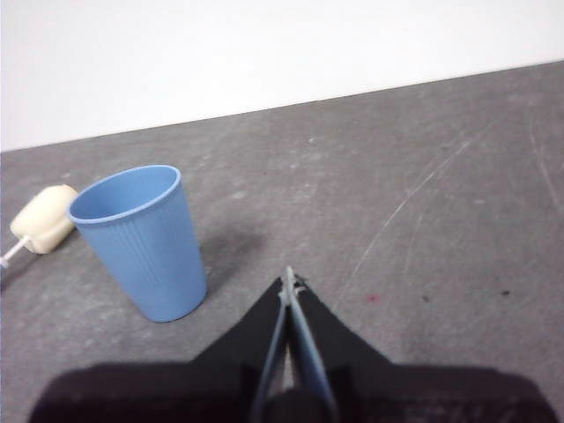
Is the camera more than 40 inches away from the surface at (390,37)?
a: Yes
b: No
b

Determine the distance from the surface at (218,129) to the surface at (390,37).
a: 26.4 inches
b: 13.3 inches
b

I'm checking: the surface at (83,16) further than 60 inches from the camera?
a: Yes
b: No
b

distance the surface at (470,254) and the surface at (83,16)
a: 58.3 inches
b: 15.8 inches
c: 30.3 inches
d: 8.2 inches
c

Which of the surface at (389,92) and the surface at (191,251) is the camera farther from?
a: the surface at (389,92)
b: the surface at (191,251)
a

